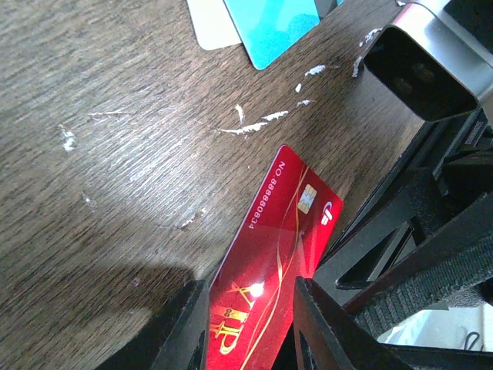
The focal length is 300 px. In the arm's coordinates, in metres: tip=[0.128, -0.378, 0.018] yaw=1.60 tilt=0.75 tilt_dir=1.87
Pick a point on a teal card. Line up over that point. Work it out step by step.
Teal card: at (270, 18)
Going straight down, the gripper lands at: (227, 282)
Gap right in the image ≈ 0.017 m
Gap up in the image ≈ 0.085 m
Image right, in the arm's axes = (cos(yaw), sin(yaw)) = (cos(1.60), sin(1.60)) = (-0.029, 1.000)
Image up, in the arm's axes = (-sin(yaw), cos(yaw)) = (-1.000, -0.029)
Move = gap right × image right + gap up × image up = 0.017 × (-0.029, 1.000) + 0.085 × (-1.000, -0.029) = (-0.085, 0.015) m
Goal = tip + move = (0.128, -0.378) + (-0.085, 0.015) = (0.043, -0.363) m
Distance to move = √((-0.085)² + 0.015²) = 0.086 m
Lined up already (within 0.02 m)? 0.086 ≥ 0.02, so no
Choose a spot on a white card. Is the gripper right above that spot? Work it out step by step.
White card: at (212, 26)
Going straight down, the gripper lands at: (227, 282)
Gap right in the image ≈ -0.003 m
Gap up in the image ≈ 0.080 m
Image right, in the arm's axes = (cos(yaw), sin(yaw)) = (cos(1.60), sin(1.60)) = (-0.029, 1.000)
Image up, in the arm's axes = (-sin(yaw), cos(yaw)) = (-1.000, -0.029)
Move = gap right × image right + gap up × image up = -0.003 × (-0.029, 1.000) + 0.080 × (-1.000, -0.029) = (-0.080, -0.005) m
Goal = tip + move = (0.128, -0.378) + (-0.080, -0.005) = (0.048, -0.383) m
Distance to move = √((-0.080)² + (-0.005)²) = 0.080 m
Lined up (within 0.02 m)? 0.080 ≥ 0.02, so no
